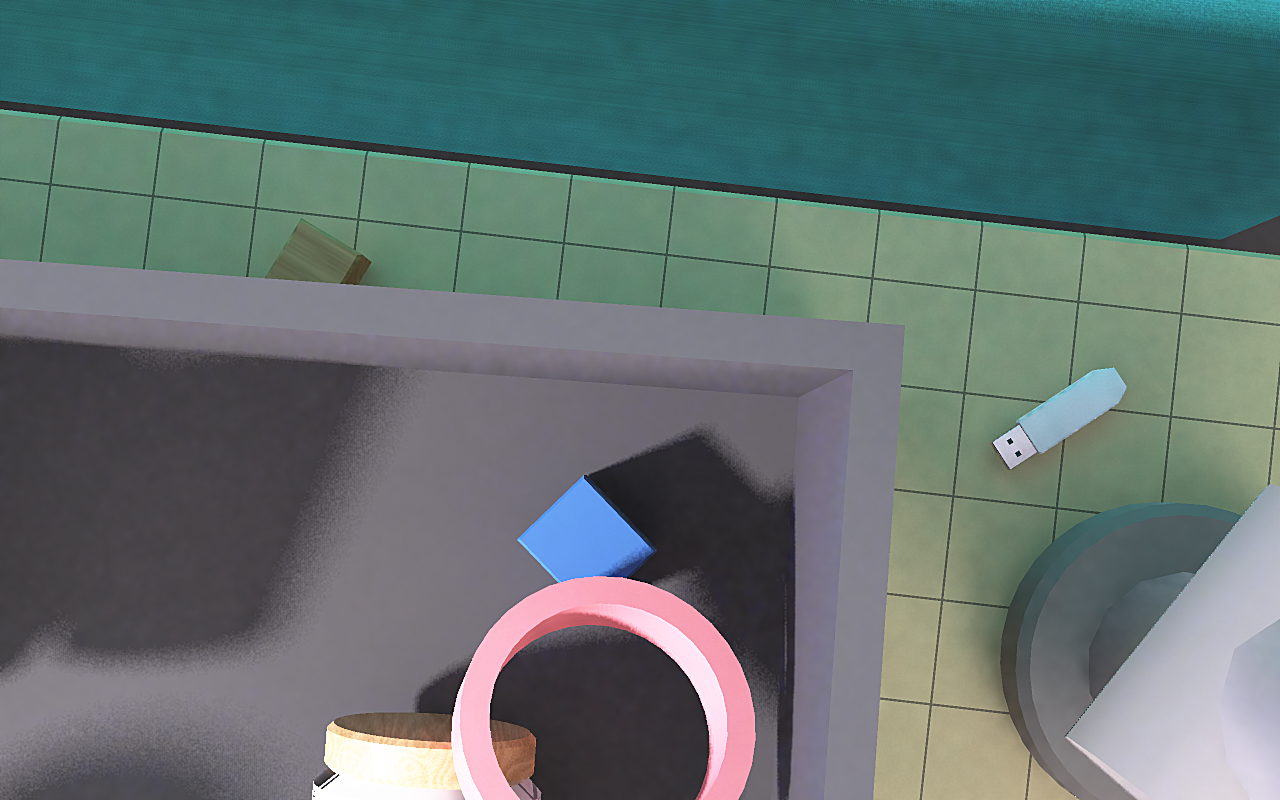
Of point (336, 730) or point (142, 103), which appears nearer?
point (336, 730)

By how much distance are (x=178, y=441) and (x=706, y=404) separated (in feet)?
0.626

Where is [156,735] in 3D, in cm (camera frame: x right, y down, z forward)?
(-17.3, 12.0, 65.4)

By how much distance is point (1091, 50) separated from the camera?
838 millimetres

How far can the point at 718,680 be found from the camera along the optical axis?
586 mm

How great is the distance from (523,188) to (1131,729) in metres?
0.294

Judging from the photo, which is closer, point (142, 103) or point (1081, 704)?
point (1081, 704)

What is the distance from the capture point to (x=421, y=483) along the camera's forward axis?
65.8 cm

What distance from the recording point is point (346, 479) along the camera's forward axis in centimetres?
65.8

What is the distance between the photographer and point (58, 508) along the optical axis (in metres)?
0.658

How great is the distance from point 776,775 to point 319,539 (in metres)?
0.183

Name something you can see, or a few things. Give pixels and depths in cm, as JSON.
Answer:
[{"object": "block", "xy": [587, 537], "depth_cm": 62.1}, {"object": "plug", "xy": [1060, 416], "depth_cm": 65.5}]

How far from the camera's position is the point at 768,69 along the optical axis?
3.114ft

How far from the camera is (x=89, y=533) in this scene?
657 mm

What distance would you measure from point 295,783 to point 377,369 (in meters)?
0.151

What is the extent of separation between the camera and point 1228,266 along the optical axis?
2.184 ft

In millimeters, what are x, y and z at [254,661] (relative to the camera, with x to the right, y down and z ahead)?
(-138, 94, 655)

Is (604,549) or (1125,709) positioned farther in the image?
(604,549)
